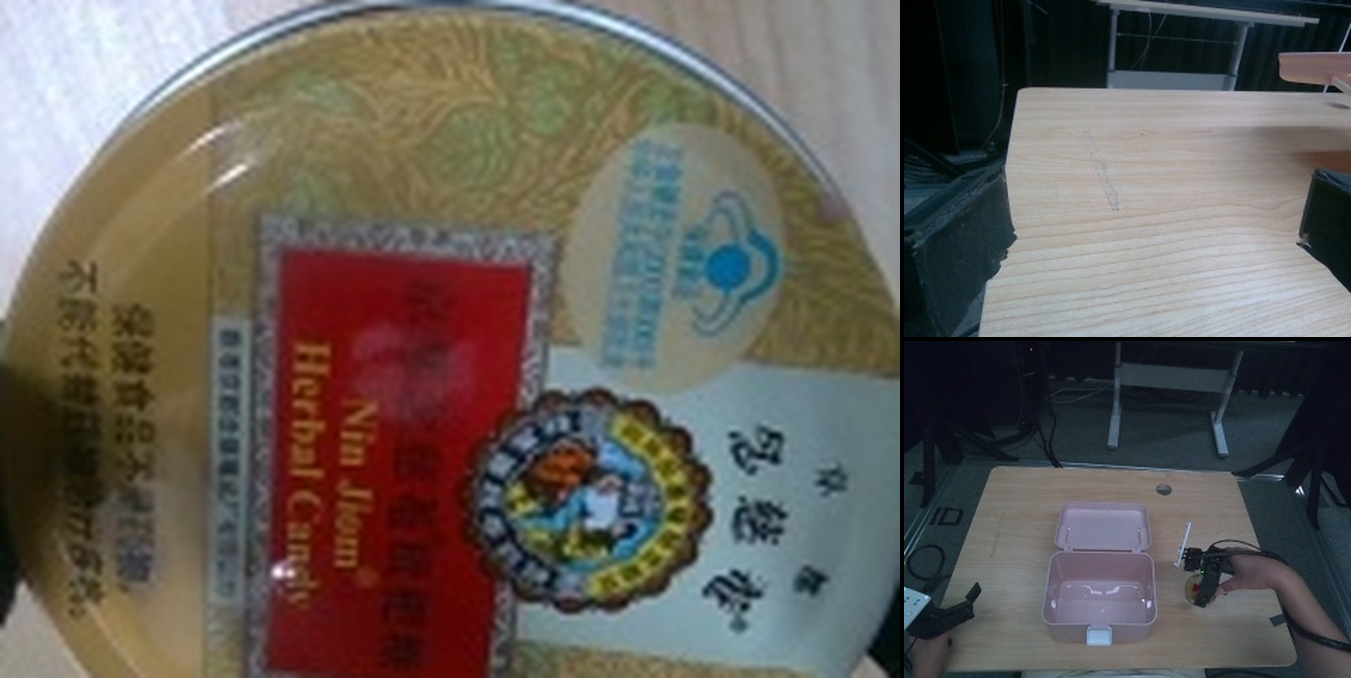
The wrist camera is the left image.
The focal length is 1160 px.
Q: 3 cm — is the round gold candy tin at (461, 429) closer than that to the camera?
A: no
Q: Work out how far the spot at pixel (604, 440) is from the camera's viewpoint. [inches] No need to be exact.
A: 3 in
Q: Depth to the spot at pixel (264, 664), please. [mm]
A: 87 mm
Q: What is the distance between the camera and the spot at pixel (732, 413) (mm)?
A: 82 mm
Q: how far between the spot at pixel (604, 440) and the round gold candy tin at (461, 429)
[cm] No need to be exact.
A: 1 cm
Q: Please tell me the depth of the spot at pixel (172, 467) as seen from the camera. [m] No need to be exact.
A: 0.08 m
